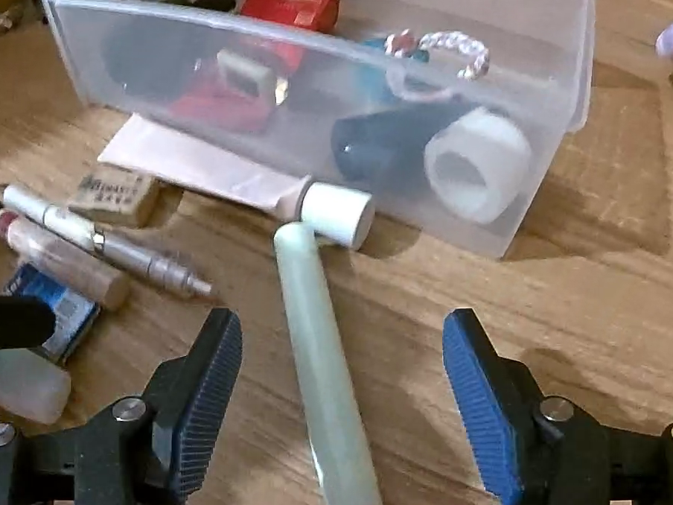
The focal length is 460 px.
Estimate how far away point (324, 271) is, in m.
0.17
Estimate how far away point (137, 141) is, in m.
0.21
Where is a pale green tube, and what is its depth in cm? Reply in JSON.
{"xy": [345, 467], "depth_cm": 11.1}
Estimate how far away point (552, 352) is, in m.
0.14
